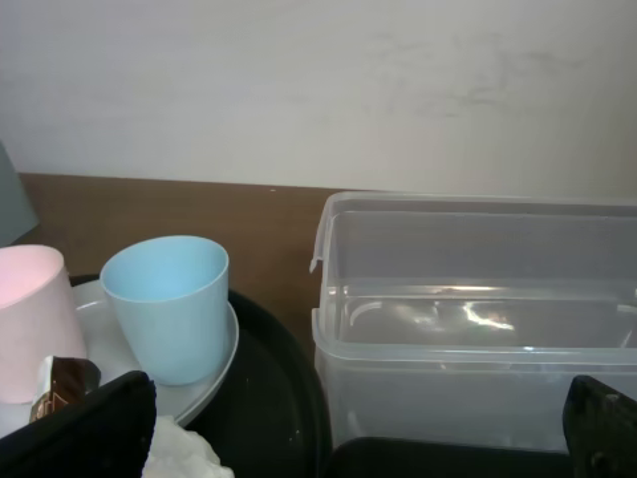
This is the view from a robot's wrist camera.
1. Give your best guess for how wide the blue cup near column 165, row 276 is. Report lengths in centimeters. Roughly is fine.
About 6 cm, judging by the image.
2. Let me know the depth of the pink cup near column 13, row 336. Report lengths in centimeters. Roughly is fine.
Around 24 cm.
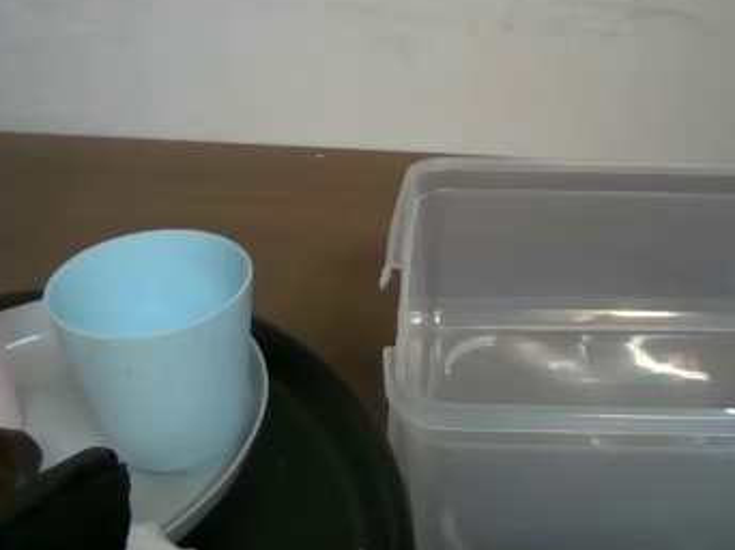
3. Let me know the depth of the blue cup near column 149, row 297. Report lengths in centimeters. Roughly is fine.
Around 30 cm.
